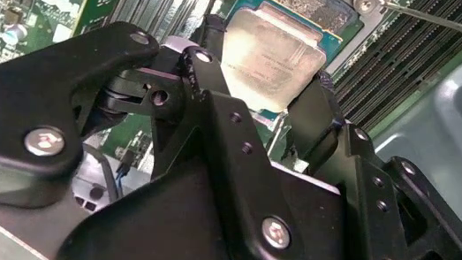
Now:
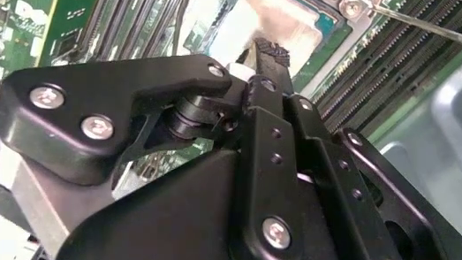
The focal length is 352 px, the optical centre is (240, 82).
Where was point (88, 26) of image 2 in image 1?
[113, 14]
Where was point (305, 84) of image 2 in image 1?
hidden
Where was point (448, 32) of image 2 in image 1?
[458, 27]
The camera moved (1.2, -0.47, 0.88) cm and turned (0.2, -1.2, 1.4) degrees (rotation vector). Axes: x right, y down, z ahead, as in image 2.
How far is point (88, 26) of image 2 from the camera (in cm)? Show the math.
Match in image 1: (113, 14)
Lens distortion: small
Without the rotation = (113, 14) rotated by (-0.2, 1.2, -1.4) degrees = (120, 19)
Disparity in x = 120 - 88 = 32 px
Pixels from centre = 120 - 240 = -120 px
Depth = (focal length · move right - pixels from centre · move ahead) / disparity = (352 · 1.2 - (-120) · 0.88) / 32 = (422.4 - (-105.6)) / 32 = 528 / 32 = 16.5 cm
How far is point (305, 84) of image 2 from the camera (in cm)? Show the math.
Match in image 1: hidden, so can't triangulate
Depth by eye ≈ 18.3 cm
